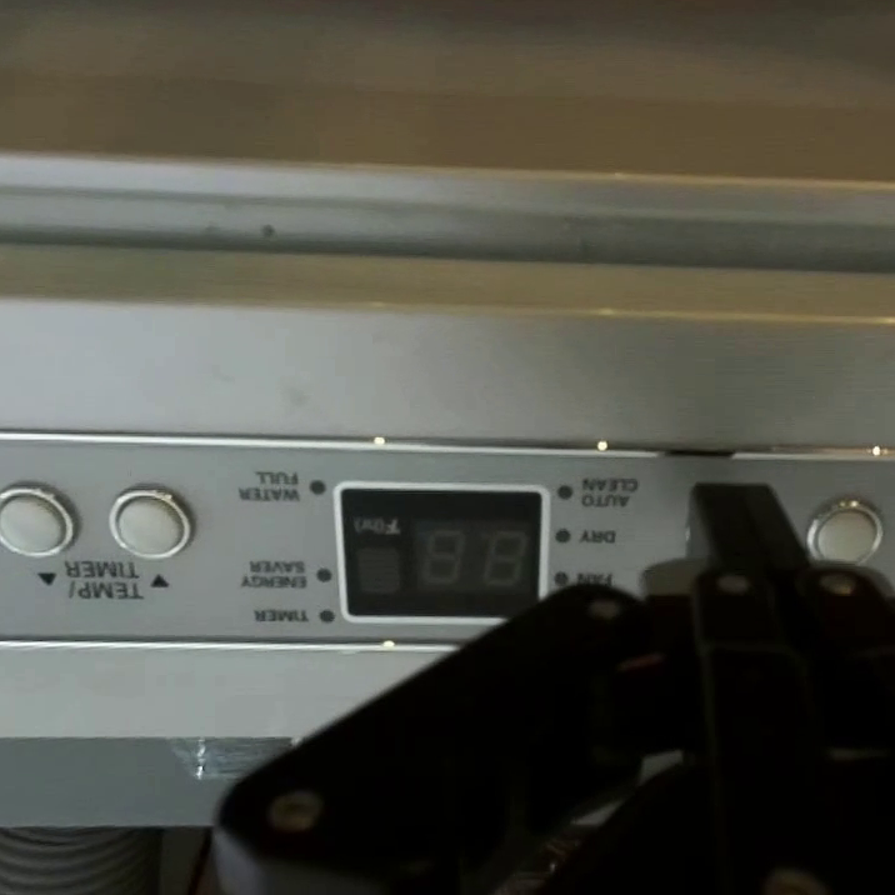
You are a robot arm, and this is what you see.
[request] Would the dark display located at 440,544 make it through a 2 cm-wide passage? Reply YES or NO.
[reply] NO.
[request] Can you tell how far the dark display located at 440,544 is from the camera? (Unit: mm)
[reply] 187 mm.
